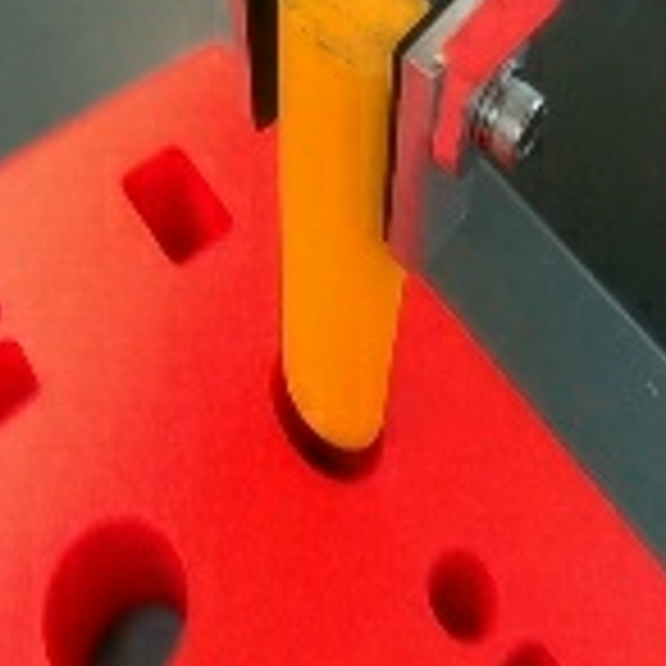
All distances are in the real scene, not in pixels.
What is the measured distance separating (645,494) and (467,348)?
0.295ft

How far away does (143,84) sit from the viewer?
0.845 ft

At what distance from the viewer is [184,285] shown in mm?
220

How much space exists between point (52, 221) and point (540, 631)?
17.1 cm

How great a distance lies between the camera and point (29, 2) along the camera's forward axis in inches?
13.59

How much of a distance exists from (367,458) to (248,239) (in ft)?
0.215

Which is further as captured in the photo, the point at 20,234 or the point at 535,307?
the point at 535,307

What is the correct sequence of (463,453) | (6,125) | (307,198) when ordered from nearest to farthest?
(307,198) → (463,453) → (6,125)

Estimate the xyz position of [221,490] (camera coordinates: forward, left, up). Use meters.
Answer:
(0.192, 0.030, -0.032)

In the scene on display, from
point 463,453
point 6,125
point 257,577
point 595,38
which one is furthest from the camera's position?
point 6,125

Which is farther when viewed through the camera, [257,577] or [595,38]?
[595,38]

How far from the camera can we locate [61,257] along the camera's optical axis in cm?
22.1

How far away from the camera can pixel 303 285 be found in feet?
0.520

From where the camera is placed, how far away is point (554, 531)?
0.196 metres

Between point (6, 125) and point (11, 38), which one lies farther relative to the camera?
point (11, 38)

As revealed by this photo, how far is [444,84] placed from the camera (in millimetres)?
107

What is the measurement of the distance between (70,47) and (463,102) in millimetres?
280

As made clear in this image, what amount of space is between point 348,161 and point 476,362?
10.0 centimetres

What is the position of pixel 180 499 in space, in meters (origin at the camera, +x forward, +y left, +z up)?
(0.190, 0.041, -0.033)

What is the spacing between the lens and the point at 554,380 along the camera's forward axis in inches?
10.89

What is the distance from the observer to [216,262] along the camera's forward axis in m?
0.225

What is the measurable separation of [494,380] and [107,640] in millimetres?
131

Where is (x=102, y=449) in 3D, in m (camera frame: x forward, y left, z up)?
(0.194, 0.063, -0.024)
